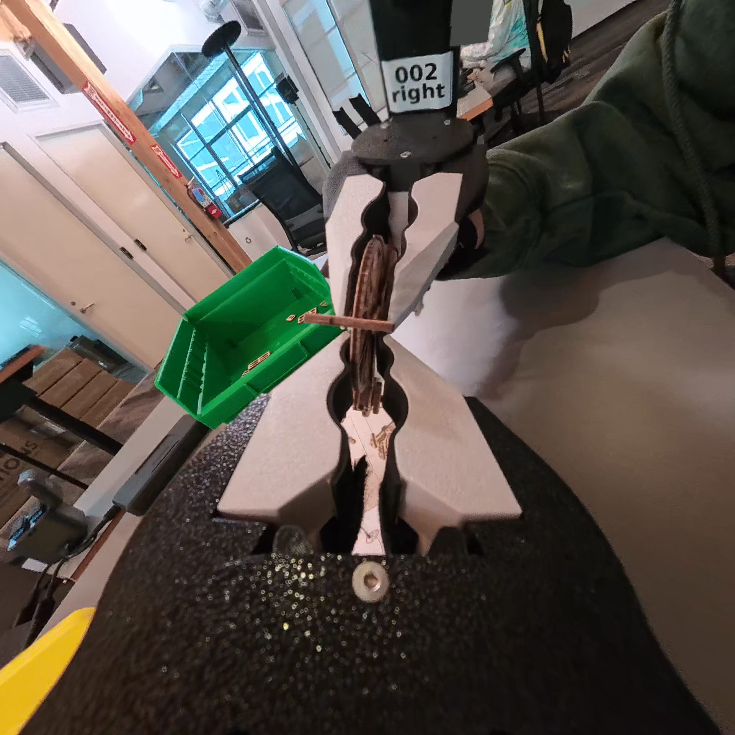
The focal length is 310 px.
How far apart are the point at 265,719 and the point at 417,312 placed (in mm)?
345

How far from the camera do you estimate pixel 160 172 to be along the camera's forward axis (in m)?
2.984

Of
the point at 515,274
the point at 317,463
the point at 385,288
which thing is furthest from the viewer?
the point at 515,274

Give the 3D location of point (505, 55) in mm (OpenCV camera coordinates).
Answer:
(1014, -2297, 2272)

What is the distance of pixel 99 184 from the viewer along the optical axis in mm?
3725

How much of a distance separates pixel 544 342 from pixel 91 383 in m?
4.255

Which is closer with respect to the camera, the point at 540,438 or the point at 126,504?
the point at 540,438

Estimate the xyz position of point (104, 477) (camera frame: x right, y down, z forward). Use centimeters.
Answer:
(-40.6, 17.0, 47.6)

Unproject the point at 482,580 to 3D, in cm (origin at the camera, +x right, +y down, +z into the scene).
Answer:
(1.9, 3.4, 5.0)

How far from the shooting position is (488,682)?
0.132 feet

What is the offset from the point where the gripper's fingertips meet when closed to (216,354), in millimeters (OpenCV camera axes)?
(-253, -6, 365)

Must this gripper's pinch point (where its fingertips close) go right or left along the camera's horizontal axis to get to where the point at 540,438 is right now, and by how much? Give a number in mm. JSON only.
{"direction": "right", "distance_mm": 105}

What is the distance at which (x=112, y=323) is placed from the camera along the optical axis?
3.513 meters

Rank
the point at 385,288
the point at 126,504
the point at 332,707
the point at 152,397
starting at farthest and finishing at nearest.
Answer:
the point at 152,397 → the point at 126,504 → the point at 385,288 → the point at 332,707

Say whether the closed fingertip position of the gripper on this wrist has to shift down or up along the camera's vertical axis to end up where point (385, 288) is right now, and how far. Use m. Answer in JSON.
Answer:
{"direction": "up", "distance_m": 0.019}

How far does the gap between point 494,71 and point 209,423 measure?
10.796 feet

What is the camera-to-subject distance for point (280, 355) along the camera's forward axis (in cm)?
34.4

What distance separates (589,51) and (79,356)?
6507mm

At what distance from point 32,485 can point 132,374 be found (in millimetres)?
4138

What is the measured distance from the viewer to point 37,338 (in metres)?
2.999

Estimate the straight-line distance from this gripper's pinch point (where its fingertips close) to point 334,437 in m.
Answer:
0.079

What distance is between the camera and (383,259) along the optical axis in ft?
0.449

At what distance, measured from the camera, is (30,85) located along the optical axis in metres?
3.285

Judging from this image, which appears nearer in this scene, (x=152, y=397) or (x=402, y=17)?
(x=402, y=17)

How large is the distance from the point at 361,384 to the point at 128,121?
160.26 inches

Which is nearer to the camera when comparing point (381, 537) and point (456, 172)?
point (456, 172)

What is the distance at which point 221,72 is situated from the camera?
4664 millimetres
